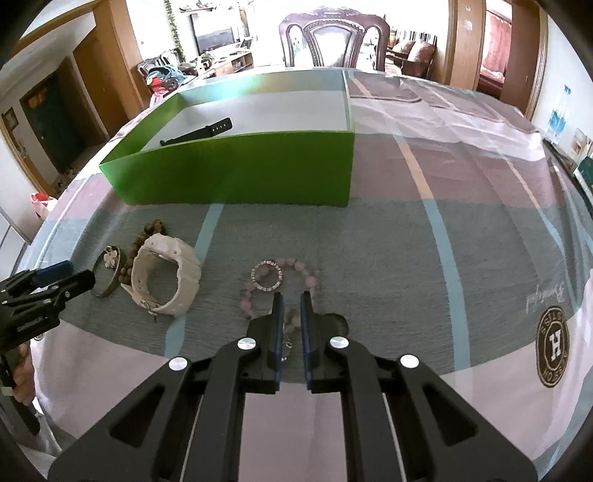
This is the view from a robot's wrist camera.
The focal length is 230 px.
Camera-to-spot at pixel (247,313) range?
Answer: 0.152 m
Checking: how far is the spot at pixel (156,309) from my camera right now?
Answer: 0.135 m
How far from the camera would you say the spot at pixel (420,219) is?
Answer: 0.182 m
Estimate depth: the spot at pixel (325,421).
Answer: 0.105 m
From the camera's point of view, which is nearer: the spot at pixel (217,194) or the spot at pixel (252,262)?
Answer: the spot at pixel (252,262)
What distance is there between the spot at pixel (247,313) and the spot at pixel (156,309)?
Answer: 0.066 m
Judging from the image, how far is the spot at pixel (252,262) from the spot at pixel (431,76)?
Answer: 2.624 m
